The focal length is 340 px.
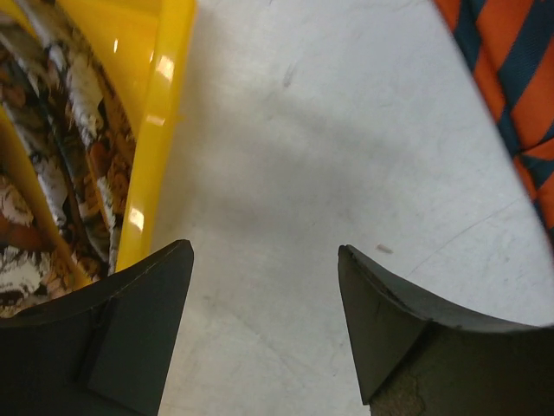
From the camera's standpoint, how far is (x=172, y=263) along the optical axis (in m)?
0.12

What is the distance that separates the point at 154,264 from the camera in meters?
0.11

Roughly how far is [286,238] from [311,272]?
30 millimetres

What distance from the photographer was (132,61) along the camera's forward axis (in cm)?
18.7

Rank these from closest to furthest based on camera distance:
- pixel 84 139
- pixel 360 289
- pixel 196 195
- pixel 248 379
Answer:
pixel 360 289 < pixel 84 139 < pixel 196 195 < pixel 248 379

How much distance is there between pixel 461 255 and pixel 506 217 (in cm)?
3.9

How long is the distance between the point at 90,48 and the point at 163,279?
144 mm

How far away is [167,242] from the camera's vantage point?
21.7cm

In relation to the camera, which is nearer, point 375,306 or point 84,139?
point 375,306

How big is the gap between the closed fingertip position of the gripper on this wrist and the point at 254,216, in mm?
69

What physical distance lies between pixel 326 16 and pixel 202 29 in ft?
0.23

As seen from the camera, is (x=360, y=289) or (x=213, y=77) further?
(x=213, y=77)

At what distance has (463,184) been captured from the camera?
0.723 feet

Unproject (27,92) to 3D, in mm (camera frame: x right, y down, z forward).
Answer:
(-133, -64, 180)

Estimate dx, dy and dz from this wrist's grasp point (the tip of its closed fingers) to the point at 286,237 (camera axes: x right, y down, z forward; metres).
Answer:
(0.012, -0.001, 0.072)

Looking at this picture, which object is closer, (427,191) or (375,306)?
(375,306)

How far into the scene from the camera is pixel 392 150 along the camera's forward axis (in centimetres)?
21.1

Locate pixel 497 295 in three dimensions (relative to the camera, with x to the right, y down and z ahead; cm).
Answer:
(16.2, 6.1, 24.5)

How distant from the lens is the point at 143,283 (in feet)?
0.32

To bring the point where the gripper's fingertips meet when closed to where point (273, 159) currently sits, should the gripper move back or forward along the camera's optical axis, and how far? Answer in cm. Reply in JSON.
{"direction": "forward", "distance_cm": 5.8}

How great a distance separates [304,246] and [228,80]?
0.11 metres

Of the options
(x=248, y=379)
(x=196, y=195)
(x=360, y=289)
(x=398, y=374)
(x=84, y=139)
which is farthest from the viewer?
(x=248, y=379)

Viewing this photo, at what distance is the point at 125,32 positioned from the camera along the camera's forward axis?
183mm

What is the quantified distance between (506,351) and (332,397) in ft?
0.81

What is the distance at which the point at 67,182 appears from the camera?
0.646 feet

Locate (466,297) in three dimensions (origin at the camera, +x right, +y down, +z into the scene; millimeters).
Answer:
(138, 62, 244)

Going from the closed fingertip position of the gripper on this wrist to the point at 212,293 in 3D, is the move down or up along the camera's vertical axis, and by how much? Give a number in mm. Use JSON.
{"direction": "down", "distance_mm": 38}
